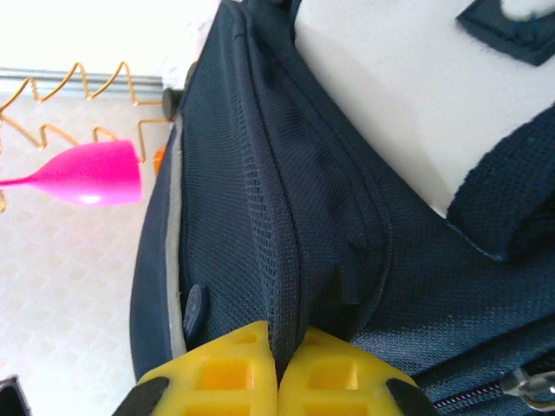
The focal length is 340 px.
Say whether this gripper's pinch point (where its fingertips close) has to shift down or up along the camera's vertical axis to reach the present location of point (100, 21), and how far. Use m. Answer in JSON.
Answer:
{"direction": "up", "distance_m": 0.360}

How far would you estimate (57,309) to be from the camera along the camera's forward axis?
68.9cm

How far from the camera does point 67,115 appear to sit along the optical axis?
29.00 inches

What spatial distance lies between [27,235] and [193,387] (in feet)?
2.577

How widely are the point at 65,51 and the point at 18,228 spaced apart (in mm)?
357

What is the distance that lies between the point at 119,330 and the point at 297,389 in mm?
800

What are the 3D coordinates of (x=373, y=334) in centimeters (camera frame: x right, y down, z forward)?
(2.6, 3.4, 9.3)

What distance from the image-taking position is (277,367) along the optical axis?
2.69 inches

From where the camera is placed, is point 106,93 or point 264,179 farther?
point 106,93

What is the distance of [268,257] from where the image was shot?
0.256 feet

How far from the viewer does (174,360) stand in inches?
2.76

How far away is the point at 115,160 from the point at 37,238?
41.7 centimetres

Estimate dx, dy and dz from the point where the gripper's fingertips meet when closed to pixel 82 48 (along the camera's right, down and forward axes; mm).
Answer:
(-371, -347, 551)

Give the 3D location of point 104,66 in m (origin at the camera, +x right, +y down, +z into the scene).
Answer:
(-0.370, -0.310, 0.724)

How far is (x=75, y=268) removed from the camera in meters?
0.714

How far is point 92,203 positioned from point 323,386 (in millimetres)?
419

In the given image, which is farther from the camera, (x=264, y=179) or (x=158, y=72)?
(x=158, y=72)

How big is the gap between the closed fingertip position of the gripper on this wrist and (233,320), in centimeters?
1.9

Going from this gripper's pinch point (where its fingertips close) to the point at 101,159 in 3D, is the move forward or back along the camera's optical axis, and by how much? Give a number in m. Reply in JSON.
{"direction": "forward", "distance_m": 0.312}

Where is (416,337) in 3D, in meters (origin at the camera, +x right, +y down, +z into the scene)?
(0.037, 0.034, 0.090)

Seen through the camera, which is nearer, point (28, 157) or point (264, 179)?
point (264, 179)

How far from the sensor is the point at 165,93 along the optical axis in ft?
1.331

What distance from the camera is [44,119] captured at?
0.715m

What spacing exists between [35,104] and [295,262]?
0.848 meters

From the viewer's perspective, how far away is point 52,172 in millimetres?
387
